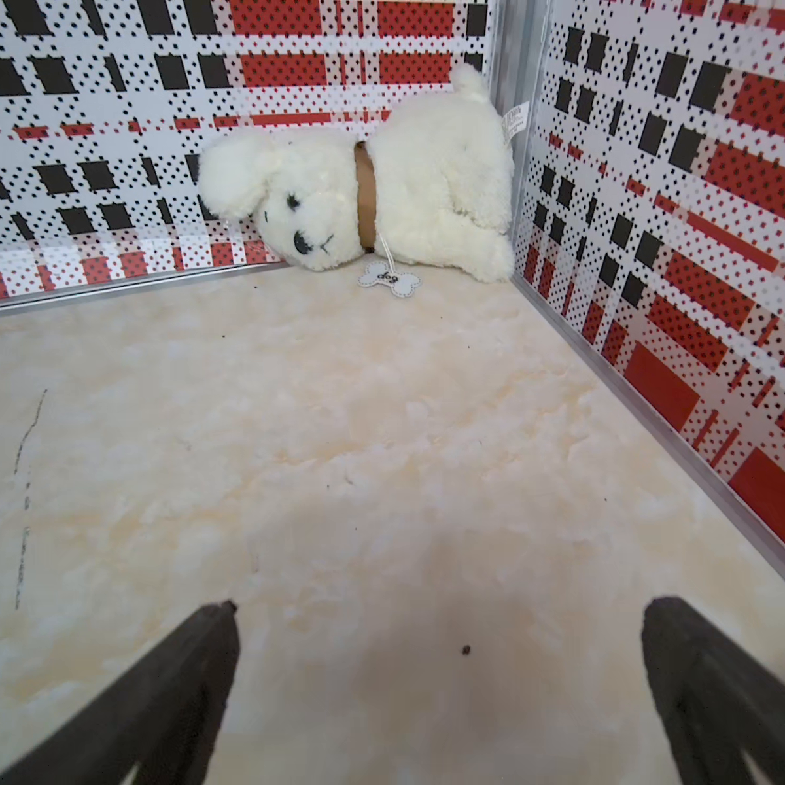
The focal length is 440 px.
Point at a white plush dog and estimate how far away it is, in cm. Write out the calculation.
Pixel: (284, 175)
Edge pixels: (261, 235), (511, 163)
Span in the image = √((511 - 261)² + (235 - 163)²) = 260 px
Physical span ≈ 22.5 cm
Distance from the camera = focal length × physical span / span in the image = 440 × 22.5 / 260 = 38.1 cm
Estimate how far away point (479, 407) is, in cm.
30.4
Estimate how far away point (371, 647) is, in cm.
19.5
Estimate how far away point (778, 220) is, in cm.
26.0
